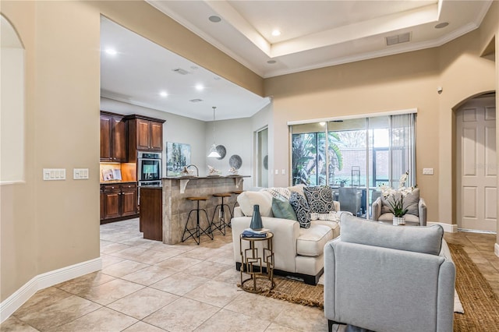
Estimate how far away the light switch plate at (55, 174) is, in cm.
286.7
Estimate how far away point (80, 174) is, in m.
3.10
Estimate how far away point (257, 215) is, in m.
2.90
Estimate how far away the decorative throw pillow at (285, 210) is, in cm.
328.9
